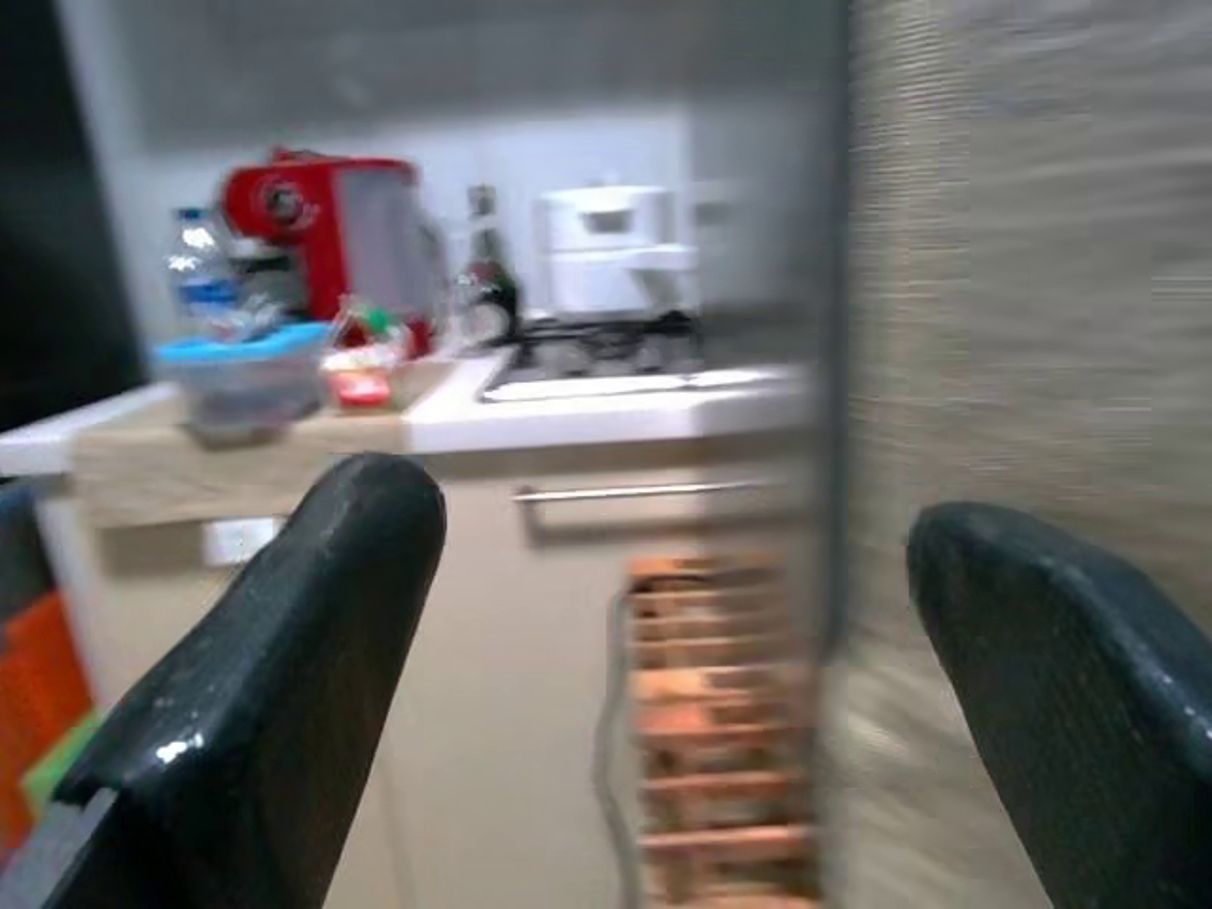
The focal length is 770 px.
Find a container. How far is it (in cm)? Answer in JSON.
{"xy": [213, 370], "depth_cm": 71.8}
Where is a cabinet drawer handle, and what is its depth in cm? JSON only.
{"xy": [527, 497], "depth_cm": 75.8}
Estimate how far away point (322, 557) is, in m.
0.073
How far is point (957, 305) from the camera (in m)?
0.225
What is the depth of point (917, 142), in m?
0.213
